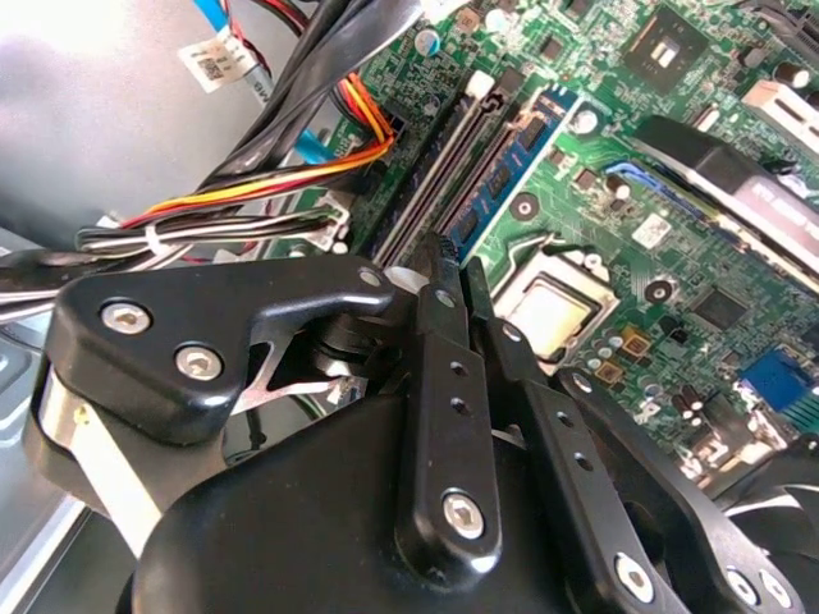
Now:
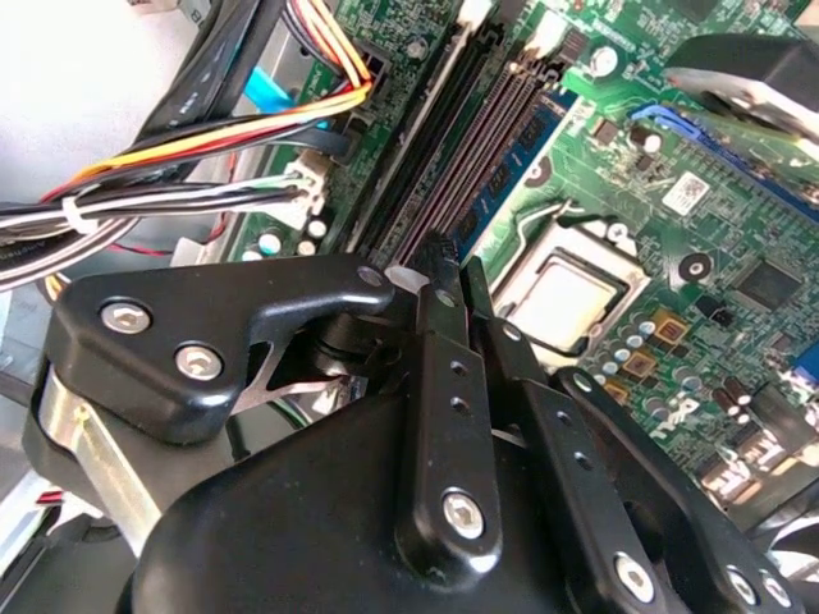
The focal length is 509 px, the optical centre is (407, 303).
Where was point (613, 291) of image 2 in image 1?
[588, 309]
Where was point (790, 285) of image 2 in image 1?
[738, 310]
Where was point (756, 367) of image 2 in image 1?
[709, 378]
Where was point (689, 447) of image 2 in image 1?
hidden
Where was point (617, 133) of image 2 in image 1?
[595, 180]
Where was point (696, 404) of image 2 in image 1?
[658, 408]
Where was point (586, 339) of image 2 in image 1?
[564, 349]
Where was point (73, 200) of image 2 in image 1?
[153, 229]
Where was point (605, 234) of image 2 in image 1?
[583, 262]
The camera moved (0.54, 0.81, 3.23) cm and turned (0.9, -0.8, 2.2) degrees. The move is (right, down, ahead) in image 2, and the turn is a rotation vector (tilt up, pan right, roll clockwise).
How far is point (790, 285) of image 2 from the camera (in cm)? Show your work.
Match in image 1: (738, 310)
Lens distortion: small
Without the rotation = (738, 310) rotated by (-0.9, 0.8, -2.2) degrees = (748, 305)
Disparity in x = 748 - 790 = -42 px
Pixels from centre = 748 - 407 = 341 px
Depth = (focal length * move right - pixels from centre * move ahead) / disparity = (509 * 0.54 - 341 * 3.23) / (-42) = (274.86 - 1101.43) / (-42) = -826.57 / (-42) = 19.7 cm
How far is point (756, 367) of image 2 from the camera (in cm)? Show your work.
Match in image 1: (709, 378)
Lens distortion: small
Without the rotation = (709, 378) rotated by (-0.9, 0.8, -2.2) degrees = (722, 375)
Disparity in x = 722 - 756 = -34 px
Pixels from centre = 722 - 407 = 315 px
Depth = (focal length * move right - pixels from centre * move ahead) / disparity = (509 * 0.54 - 315 * 3.23) / (-34) = (274.86 - 1017.45) / (-34) = -742.59 / (-34) = 21.8 cm
